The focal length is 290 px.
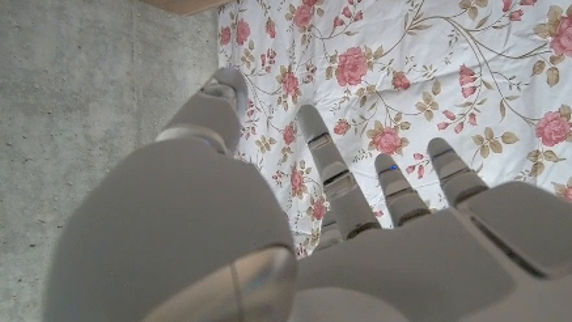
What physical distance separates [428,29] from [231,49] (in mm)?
588

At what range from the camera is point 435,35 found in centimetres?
52.0

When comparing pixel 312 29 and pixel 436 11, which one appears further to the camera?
pixel 312 29

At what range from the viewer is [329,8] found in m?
0.676

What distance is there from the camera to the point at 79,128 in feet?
2.652

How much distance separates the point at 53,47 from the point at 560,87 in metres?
1.039

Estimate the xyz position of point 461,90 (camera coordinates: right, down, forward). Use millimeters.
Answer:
(327, -120, 497)

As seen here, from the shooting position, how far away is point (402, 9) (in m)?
0.559

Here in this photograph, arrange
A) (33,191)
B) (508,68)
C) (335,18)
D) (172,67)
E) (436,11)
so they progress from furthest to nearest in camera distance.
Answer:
(172,67)
(33,191)
(335,18)
(436,11)
(508,68)

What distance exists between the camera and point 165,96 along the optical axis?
96.2 centimetres

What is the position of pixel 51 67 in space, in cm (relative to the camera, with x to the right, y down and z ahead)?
(-53.6, -20.2, 76.4)

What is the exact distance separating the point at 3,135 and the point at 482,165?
0.975 metres

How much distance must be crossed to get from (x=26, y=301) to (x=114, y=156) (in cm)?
34.4

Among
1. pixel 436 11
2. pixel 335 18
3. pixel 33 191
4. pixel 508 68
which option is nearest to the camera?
pixel 508 68

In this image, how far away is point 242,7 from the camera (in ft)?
2.797

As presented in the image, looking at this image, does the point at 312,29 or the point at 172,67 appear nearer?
the point at 312,29

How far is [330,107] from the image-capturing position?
70.1cm

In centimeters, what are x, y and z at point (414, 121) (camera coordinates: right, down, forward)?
(26.4, -7.5, 56.1)

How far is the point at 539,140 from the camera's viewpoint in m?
0.412

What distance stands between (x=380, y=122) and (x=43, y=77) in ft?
2.540

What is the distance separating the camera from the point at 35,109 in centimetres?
74.8

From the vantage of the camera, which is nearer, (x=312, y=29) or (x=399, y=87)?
(x=399, y=87)

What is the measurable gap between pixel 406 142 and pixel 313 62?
0.301m
